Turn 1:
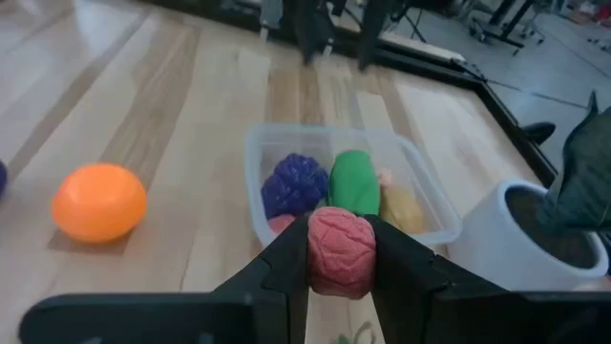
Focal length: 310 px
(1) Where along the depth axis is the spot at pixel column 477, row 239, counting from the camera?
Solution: 26.7 centimeters
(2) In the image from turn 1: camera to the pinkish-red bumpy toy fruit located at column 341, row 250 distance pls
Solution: 8.5 centimeters
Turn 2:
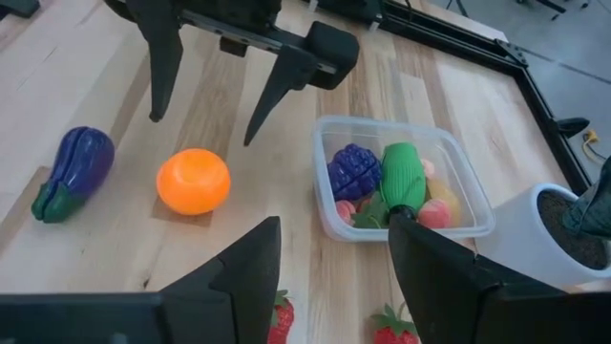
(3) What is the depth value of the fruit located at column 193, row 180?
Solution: 22.3 centimeters
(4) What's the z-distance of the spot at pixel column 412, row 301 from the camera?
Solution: 8.8 centimeters
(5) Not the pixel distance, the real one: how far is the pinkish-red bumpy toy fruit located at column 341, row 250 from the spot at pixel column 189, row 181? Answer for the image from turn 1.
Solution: 21.7 centimeters
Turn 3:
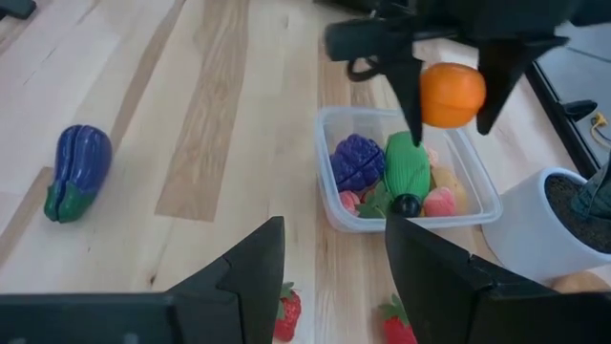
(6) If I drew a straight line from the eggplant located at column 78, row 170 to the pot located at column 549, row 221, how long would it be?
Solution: 37.7 centimeters
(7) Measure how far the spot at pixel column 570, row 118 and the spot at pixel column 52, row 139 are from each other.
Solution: 67.7 centimeters
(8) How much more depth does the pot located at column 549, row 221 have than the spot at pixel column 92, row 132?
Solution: 4.1 centimeters
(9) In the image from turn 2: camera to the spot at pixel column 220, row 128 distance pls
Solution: 30.9 centimeters
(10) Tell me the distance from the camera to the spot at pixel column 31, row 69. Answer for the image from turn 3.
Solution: 27.8 centimeters
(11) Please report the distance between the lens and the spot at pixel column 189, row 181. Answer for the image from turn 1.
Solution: 27.0 centimeters
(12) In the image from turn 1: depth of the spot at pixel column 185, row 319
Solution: 3.5 centimeters
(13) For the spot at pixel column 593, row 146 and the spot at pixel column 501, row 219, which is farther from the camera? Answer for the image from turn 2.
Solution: The spot at pixel column 593, row 146
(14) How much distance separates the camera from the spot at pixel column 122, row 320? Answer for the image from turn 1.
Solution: 3.5 centimeters
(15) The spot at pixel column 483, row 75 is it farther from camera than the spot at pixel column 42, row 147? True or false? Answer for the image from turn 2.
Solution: True
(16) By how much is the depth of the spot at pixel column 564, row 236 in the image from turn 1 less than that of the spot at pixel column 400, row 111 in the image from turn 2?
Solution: 17.4 centimeters
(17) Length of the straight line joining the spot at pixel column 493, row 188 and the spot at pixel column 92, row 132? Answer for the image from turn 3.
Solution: 34.7 centimeters
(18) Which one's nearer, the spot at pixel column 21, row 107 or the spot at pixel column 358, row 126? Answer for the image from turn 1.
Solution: The spot at pixel column 21, row 107
